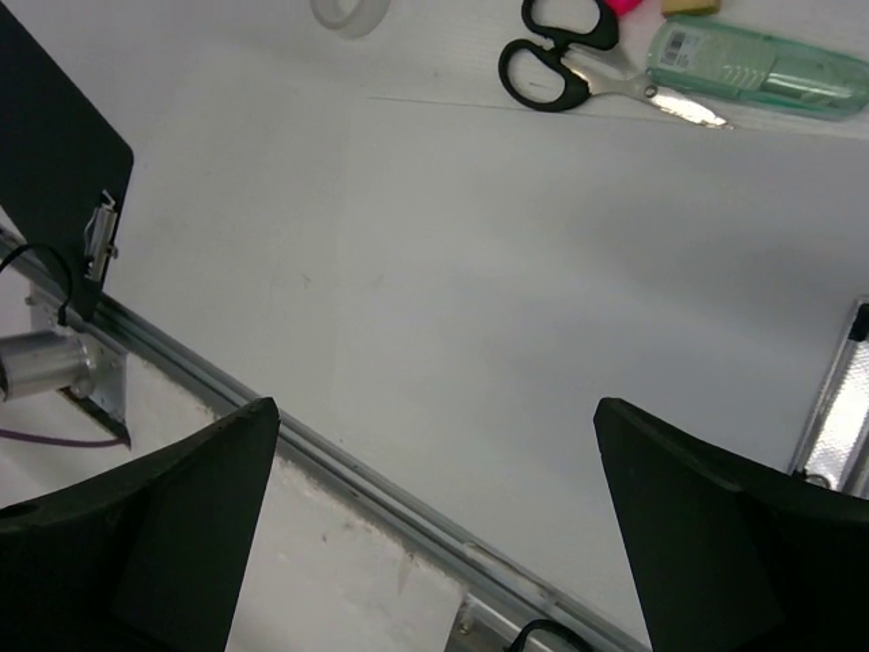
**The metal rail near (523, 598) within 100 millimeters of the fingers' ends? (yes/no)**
no

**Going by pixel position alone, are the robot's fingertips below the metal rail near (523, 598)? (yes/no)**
no

